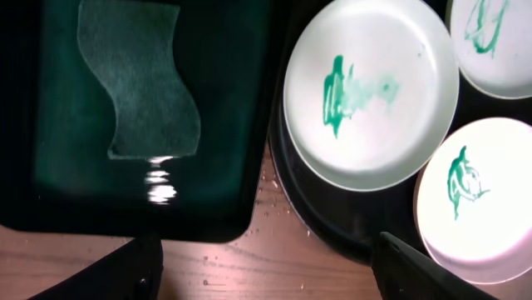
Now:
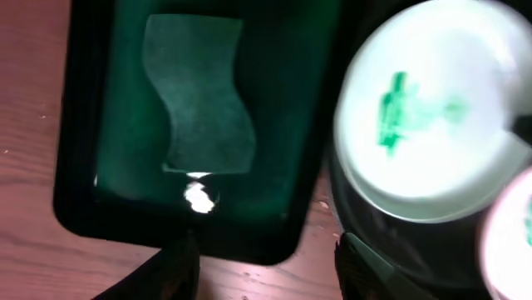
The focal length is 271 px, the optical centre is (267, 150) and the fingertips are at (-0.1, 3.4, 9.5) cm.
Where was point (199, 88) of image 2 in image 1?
[141, 73]
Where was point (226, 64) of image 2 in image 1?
[166, 48]
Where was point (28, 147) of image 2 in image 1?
out of view
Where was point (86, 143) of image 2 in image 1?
[20, 136]
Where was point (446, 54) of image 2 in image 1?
[377, 38]
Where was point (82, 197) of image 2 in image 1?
[20, 194]
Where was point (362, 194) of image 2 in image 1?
[313, 170]
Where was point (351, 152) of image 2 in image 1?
[300, 132]
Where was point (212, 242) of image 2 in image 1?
[166, 227]
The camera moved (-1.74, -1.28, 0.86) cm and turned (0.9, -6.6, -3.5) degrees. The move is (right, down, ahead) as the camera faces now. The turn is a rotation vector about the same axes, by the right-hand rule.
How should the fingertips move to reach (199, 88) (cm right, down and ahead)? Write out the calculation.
Same point in image 1: (141, 73)
Lens distortion: small, but the parallax is too slight for a reliable depth
Depth: about 21.7 cm
Right of the camera = (x - centre x) * depth / focal length = (199 - 267) * 21.7 / 271 = -5.4 cm
Down from the camera = (y - centre y) * depth / focal length = (88 - 150) * 21.7 / 271 = -5.0 cm
From the fingertips = (right, down, depth) - fingertips = (-5.4, -5.0, 21.7) - (-0.1, 3.4, 9.5) = (-5.3, -8.4, 12.2) cm
Would the fingertips close on that exact spot? no
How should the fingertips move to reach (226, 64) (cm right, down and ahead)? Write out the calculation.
Same point in image 1: (166, 48)
Lens distortion: small
Corrected for the turn = (166, 48) rotated by (-0.9, 6.6, 3.5) degrees = (207, 51)
Parallax in x = 207 - 226 = -19 px
Pixels from centre = 207 - 267 = -60 px
Depth = (focal length * move right - pixels from centre * move ahead) / parallax = (271 * (-1.74) - (-60) * 0.86) / (-19) = (-471.54 - (-51.6)) / (-19) = -419.94 / (-19) = 22.1 cm
Right of the camera = (x - centre x) * depth / focal length = (226 - 267) * 22.1 / 271 = -3.3 cm
Down from the camera = (y - centre y) * depth / focal length = (64 - 150) * 22.1 / 271 = -7.0 cm
From the fingertips = (right, down, depth) - fingertips = (-3.3, -7.0, 22.1) - (-0.1, 3.4, 9.5) = (-3.2, -10.4, 12.6) cm
Would the fingertips close on that exact spot? no
